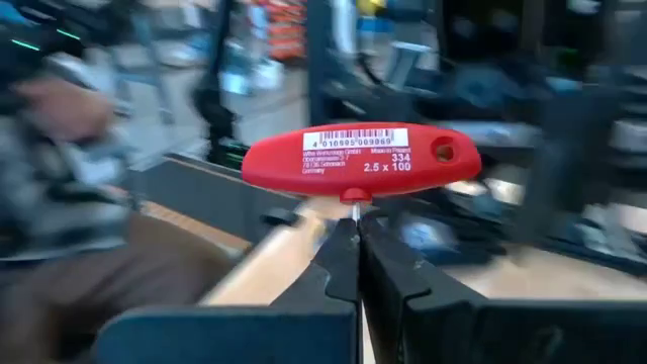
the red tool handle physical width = 25 millimeters
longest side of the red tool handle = 76 millimeters
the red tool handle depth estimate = 103 millimeters
